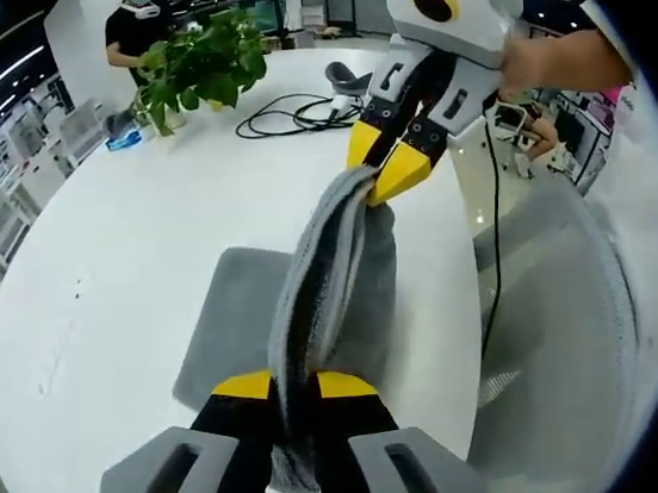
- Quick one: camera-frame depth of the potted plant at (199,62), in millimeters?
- 388mm
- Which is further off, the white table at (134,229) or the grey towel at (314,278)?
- the white table
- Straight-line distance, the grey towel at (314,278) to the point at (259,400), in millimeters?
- 61mm
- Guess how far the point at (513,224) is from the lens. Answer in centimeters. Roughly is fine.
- 27cm
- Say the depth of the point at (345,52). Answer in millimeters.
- 1140mm
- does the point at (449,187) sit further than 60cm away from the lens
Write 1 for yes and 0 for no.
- 0
